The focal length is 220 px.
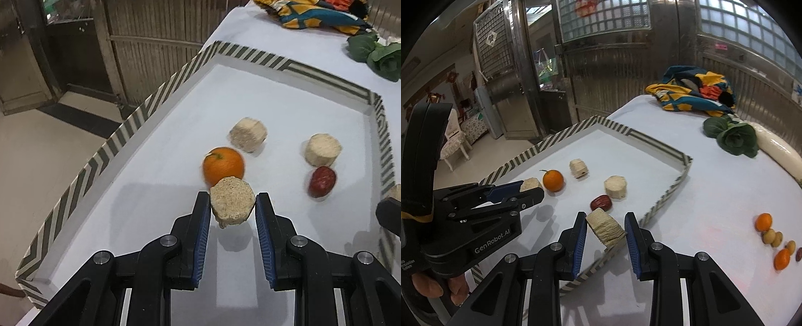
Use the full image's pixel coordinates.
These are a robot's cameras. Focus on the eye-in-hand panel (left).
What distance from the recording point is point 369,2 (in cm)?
36.5

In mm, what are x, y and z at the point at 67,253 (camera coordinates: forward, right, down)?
(146, -109, 73)

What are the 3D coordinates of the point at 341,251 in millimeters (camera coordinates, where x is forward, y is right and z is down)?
(137, 106, 71)

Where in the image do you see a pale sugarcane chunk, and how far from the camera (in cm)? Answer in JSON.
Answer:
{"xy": [233, 206], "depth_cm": 11.5}

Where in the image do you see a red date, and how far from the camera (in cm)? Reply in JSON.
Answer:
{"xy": [322, 181], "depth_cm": 15.6}

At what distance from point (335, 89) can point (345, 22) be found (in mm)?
295

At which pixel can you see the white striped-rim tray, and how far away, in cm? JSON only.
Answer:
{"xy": [328, 81], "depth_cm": 22.0}

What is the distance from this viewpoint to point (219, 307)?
0.125m

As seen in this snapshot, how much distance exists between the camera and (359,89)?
0.203 metres

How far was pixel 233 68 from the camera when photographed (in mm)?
273

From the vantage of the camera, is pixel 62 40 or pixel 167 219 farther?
pixel 62 40

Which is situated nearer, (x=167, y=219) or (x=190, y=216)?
(x=190, y=216)

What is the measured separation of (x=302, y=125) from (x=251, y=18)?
0.338 m

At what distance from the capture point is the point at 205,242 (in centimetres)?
9.7

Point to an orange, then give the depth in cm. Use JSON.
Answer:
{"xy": [224, 165], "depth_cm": 15.5}

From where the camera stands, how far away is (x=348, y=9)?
356 mm

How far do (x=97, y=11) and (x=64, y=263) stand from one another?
105.3 centimetres

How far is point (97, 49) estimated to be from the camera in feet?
3.637

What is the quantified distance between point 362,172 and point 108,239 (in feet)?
0.766

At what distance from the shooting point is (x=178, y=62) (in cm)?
86.7

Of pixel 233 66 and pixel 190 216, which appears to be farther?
pixel 233 66
